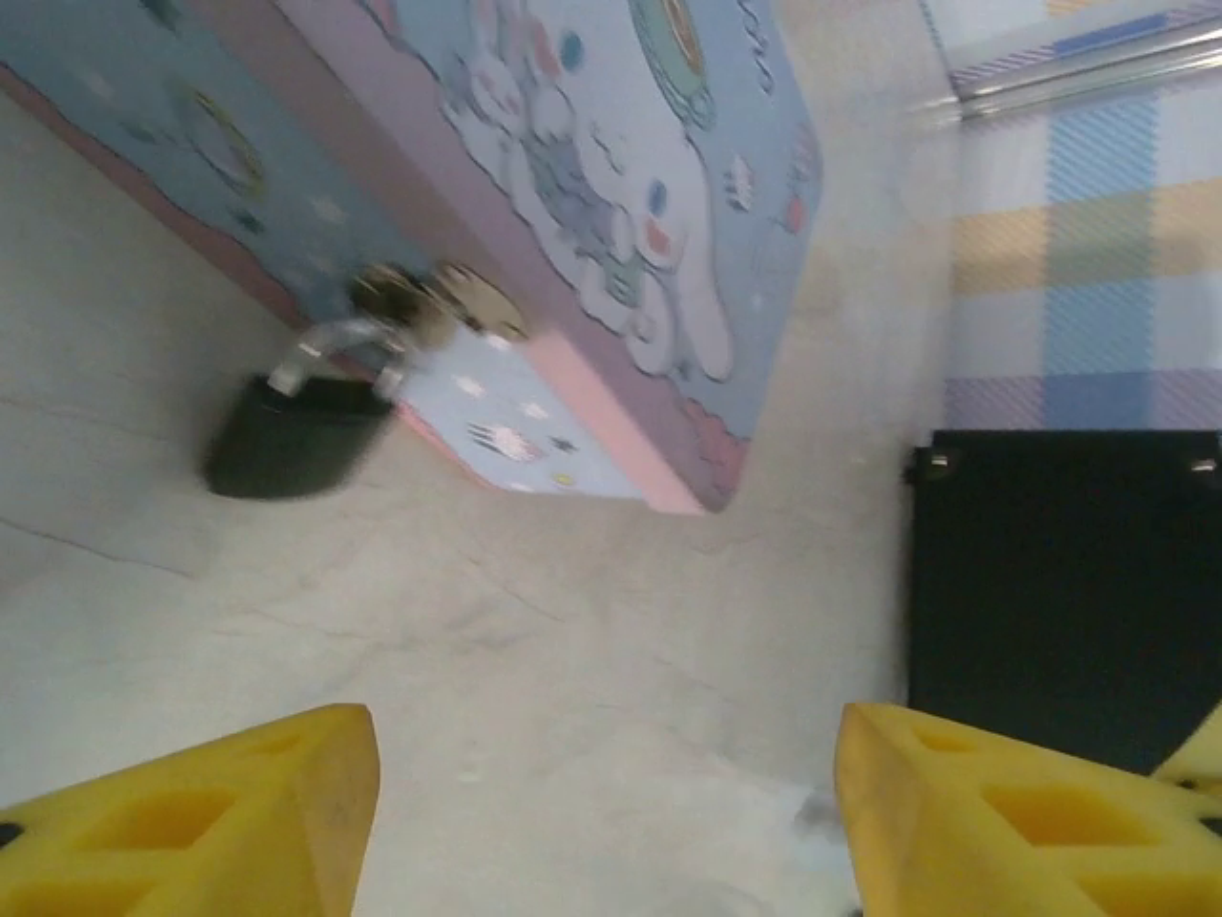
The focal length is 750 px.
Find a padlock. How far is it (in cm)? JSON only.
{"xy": [298, 430], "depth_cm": 14.5}
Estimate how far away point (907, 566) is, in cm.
61.8
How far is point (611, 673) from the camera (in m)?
0.278
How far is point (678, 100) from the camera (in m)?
0.163
